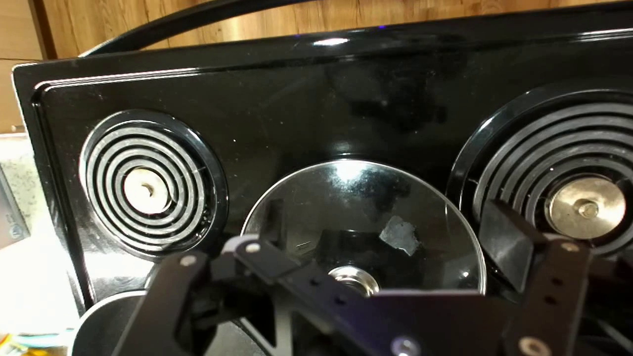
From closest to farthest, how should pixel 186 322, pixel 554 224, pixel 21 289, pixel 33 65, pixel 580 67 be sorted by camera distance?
pixel 186 322 < pixel 580 67 < pixel 554 224 < pixel 33 65 < pixel 21 289

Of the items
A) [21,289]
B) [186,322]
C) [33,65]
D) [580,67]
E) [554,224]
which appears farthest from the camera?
[21,289]

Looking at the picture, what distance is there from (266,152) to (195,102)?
0.092 m

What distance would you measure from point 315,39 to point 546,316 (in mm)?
311

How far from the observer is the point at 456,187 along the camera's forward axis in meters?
0.353

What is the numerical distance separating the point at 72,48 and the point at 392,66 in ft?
4.951

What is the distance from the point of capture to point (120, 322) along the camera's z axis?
43.6 cm

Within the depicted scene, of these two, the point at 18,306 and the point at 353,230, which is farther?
the point at 18,306

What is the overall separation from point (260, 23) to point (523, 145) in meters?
1.068

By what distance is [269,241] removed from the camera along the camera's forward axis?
4.98 inches

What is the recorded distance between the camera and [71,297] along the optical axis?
0.556 m

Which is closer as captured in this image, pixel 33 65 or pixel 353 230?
pixel 353 230

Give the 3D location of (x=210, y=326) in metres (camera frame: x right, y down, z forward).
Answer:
(-0.033, 0.046, 0.113)

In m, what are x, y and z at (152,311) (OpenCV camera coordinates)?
(-0.040, 0.032, 0.087)

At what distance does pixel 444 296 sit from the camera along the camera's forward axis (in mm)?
97

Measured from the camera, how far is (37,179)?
0.508m

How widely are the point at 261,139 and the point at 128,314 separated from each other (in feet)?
0.854

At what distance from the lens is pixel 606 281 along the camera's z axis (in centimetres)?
11.0

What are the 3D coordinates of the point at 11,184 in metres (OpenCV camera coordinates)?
(-0.437, 0.008, 0.518)

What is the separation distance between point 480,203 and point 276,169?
0.207 m

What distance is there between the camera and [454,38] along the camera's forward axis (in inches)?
12.49

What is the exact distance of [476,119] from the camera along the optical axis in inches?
13.22

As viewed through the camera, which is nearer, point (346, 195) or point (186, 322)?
point (186, 322)
